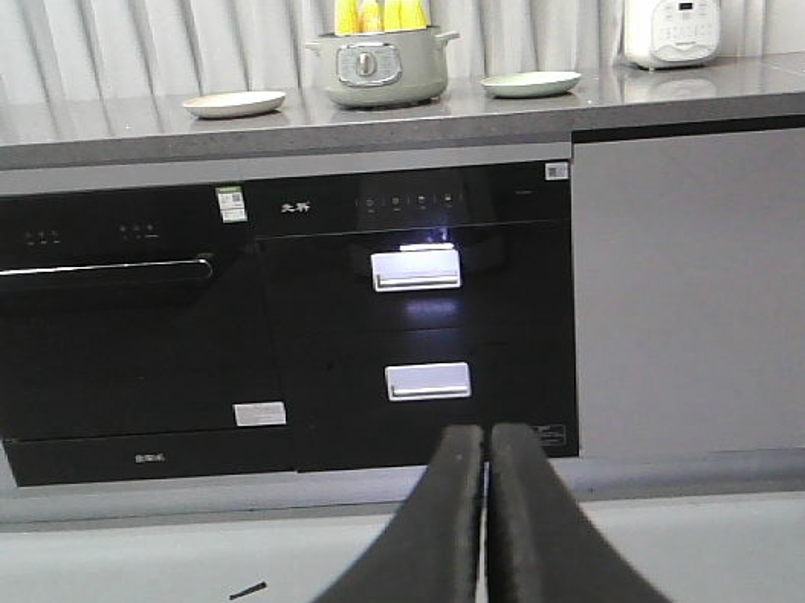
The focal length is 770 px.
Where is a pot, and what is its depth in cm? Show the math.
Position in the image: (385, 67)
Edges: (322, 72), (445, 63)
Size in the image = √((445 - 322)² + (72 - 63)²) = 123 px
Physical size ≈ 23.1 cm
Depth = focal length × physical size / size in the image = 770 × 23.1 / 123 = 144.6 cm
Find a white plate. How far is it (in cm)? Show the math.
Position in the image: (229, 103)
Edges: (185, 108), (281, 101)
Size in the image = √((281 - 185)² + (108 - 101)²) = 96 px
Physical size ≈ 17.5 cm
Depth = focal length × physical size / size in the image = 770 × 17.5 / 96 = 140.4 cm
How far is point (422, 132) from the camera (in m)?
1.315
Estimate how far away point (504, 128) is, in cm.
131.1
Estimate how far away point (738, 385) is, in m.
1.514
